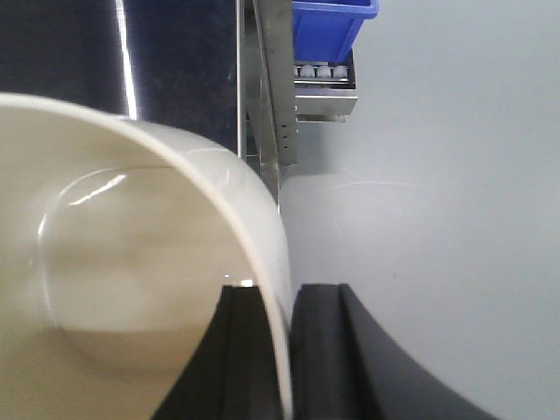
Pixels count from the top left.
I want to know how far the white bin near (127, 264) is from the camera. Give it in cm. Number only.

17.6

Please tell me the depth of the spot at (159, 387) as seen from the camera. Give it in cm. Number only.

16.8

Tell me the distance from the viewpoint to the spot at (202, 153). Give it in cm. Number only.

12.0

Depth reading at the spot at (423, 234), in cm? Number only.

107.3

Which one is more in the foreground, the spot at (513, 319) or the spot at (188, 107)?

spot at (188, 107)

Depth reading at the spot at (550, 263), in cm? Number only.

105.3

